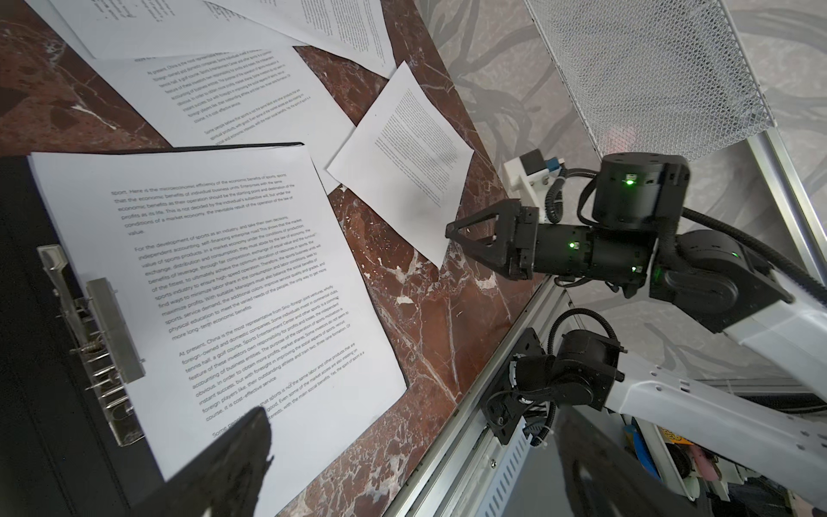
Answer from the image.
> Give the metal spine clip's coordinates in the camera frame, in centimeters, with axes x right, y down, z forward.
(-21.1, 5.9, 19.9)
